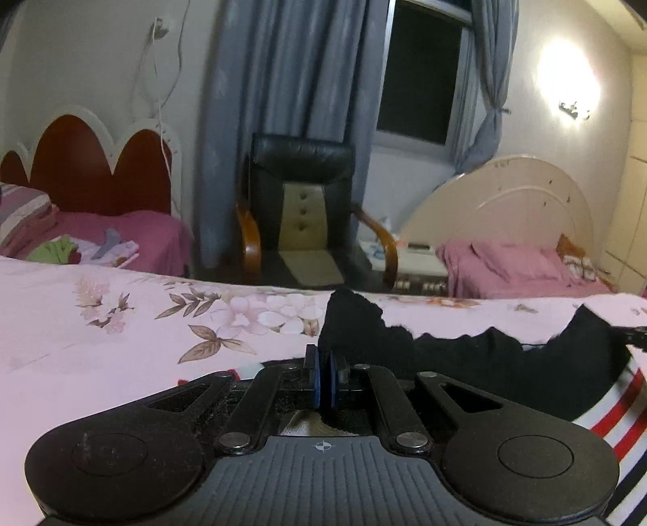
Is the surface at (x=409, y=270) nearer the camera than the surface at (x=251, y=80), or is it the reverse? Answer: surface at (x=251, y=80)
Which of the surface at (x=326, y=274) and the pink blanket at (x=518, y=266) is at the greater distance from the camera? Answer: pink blanket at (x=518, y=266)
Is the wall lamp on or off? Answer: On
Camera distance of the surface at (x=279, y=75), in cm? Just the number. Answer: 103.4
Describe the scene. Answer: A black robotic gripper faces a bed covered in a pale pink floral sheet, with dark and striped fabric lying on it. Behind it are an office-style armchair, grey-blue curtains beside a window, and two more beds with pink bedding. A bright wall lamp lights the right side of the room.
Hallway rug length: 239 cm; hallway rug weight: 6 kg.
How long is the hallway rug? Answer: 239 cm
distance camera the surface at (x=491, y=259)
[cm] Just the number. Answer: 144.2
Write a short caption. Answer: A black gripper reaches over a bed in a lit bedroom.
